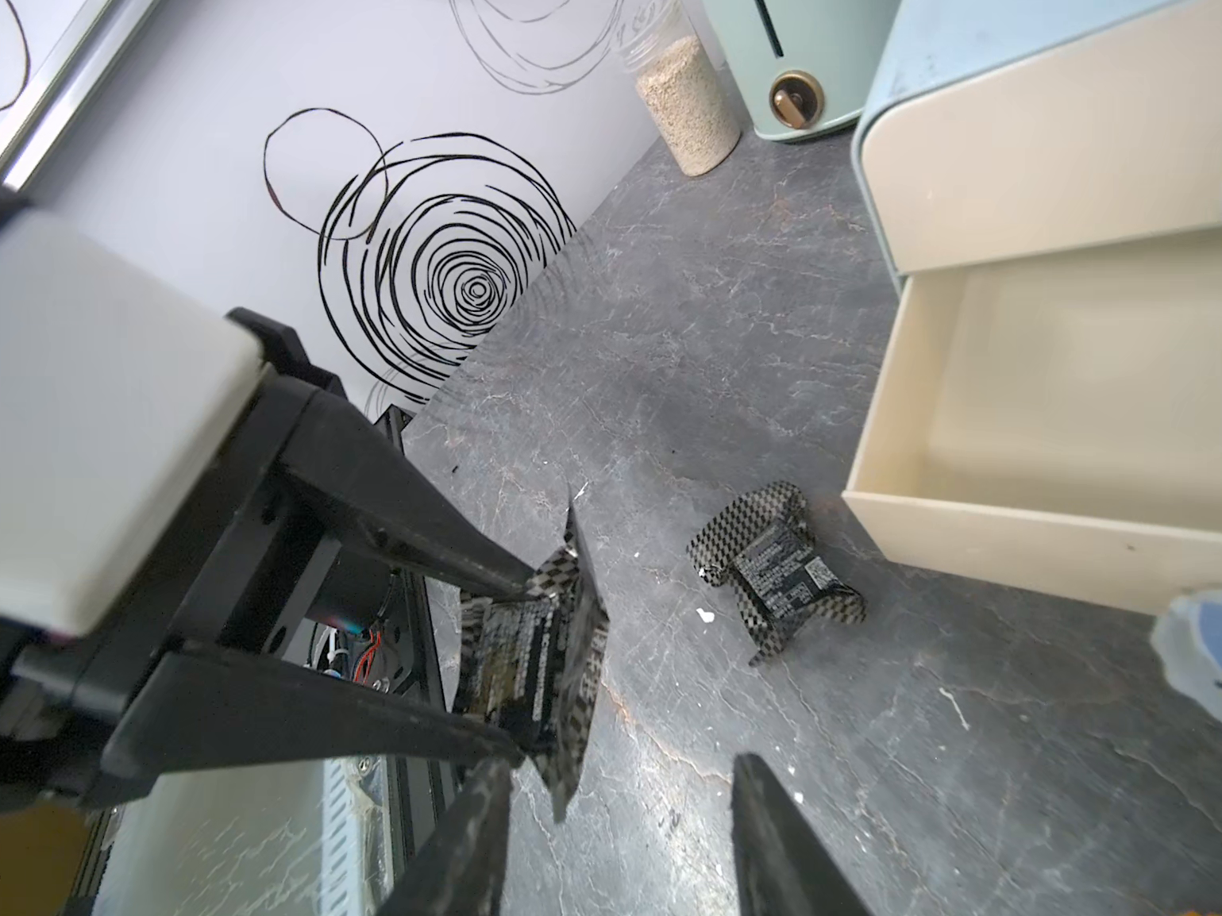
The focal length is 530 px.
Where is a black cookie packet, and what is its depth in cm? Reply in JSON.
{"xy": [755, 545], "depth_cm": 26.7}
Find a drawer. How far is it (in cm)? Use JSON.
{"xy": [1131, 429], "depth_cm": 15.9}
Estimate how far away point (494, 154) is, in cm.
61.7
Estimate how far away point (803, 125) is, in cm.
38.8
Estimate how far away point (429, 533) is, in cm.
12.8
